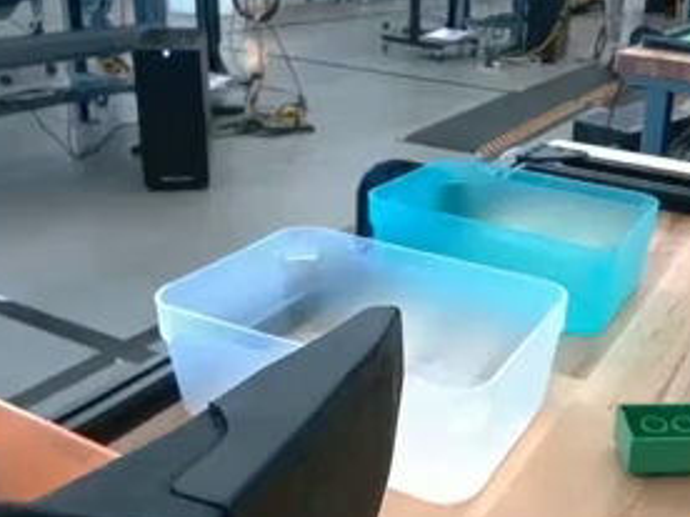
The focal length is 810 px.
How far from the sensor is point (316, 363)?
8.9 cm

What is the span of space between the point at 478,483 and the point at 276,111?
3772 mm

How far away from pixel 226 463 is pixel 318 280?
1.486ft

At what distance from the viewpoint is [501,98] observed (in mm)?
4385

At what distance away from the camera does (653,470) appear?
0.375m

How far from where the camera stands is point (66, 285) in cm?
256.2

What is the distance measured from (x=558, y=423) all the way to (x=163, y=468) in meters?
0.383

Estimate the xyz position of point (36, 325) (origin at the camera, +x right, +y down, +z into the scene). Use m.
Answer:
(-0.783, 0.171, 2.370)

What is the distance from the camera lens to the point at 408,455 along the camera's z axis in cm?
36.9

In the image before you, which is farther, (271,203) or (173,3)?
(173,3)

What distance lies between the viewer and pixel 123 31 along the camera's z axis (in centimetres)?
349.7

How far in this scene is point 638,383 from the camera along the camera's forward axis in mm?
453

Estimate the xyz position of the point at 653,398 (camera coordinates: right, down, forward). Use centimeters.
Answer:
(17.4, 8.1, 43.9)

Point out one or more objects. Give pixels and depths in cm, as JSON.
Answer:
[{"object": "bins", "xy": [491, 390], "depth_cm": 34.5}]

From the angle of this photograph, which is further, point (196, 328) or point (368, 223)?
point (368, 223)

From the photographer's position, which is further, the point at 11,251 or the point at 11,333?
the point at 11,251

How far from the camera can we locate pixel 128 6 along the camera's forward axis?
3745mm

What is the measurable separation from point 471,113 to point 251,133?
110.0cm
